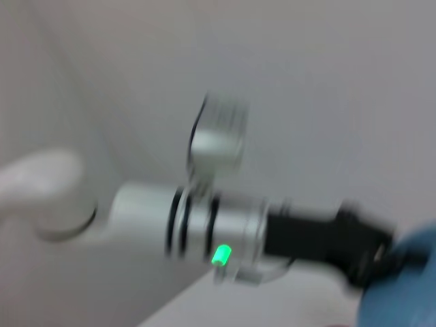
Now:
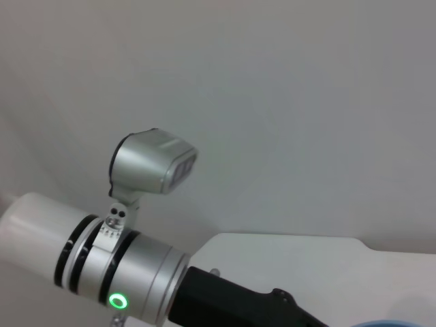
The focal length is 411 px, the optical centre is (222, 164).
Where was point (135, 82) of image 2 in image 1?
[208, 80]
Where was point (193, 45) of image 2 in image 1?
[273, 51]
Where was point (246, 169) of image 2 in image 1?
[306, 175]
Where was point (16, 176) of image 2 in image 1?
[81, 154]
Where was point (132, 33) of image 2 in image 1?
[213, 34]
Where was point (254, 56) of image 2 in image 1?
[333, 68]
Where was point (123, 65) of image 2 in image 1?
[199, 63]
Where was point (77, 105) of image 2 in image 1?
[147, 94]
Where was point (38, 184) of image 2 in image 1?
[99, 163]
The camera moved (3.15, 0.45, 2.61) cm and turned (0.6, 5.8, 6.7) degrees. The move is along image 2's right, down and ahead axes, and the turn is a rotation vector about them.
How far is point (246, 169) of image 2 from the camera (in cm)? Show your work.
In image 1: (306, 175)
Lens distortion: small
With the camera's turn undone = (306, 175) rotated by (-0.6, -5.8, -6.7) degrees = (264, 172)
Shift in x = 264 - 246 = 18 px
Pixels from centre = 264 - 222 = 42 px
Depth = (focal length * move right - pixels from centre * move ahead) / shift = (411 * 3.15 - 42 * 2.61) / 18 = (1294.65 - 109.62) / 18 = 1185.03 / 18 = 65.8 cm
